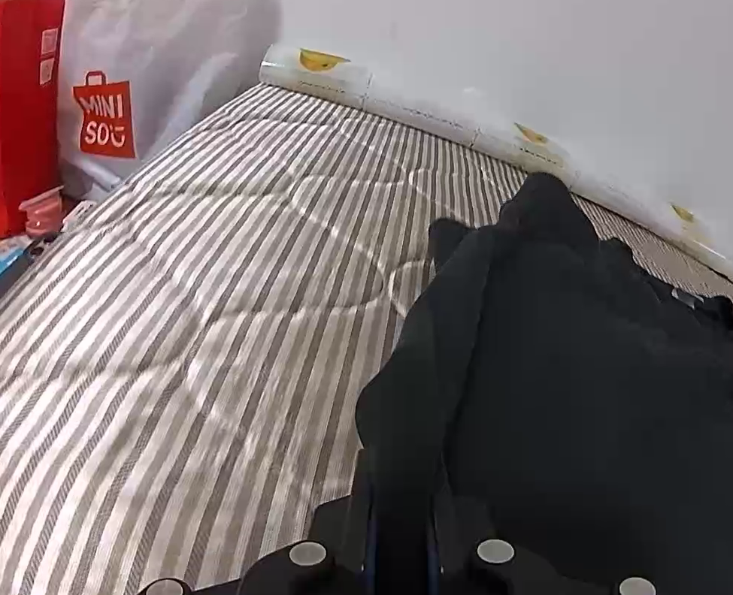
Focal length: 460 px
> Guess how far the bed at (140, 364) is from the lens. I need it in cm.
16.3
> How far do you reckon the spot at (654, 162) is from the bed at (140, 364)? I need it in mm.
608
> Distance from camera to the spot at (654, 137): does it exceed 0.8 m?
No
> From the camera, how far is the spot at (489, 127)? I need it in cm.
46.2
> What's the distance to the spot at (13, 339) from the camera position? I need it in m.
0.149
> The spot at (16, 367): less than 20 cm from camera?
Yes
